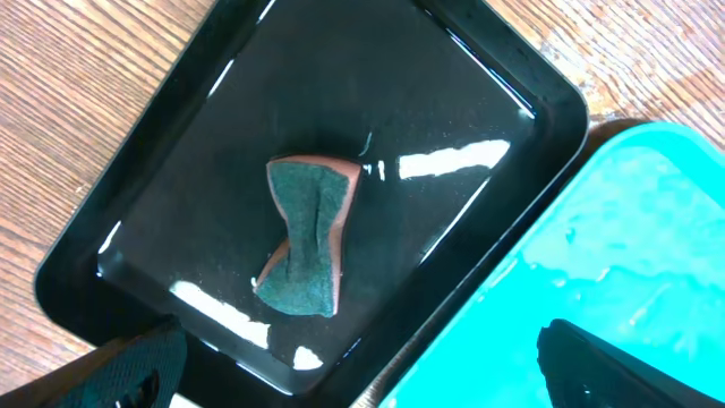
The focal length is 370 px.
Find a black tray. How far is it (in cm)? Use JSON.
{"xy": [401, 85], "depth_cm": 21.9}
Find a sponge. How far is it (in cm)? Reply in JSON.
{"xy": [313, 180], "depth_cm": 19.7}
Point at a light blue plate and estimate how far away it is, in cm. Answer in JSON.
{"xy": [613, 266], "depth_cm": 25.3}
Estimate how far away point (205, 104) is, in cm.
21.6
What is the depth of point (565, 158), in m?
0.198
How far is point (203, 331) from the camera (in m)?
0.248
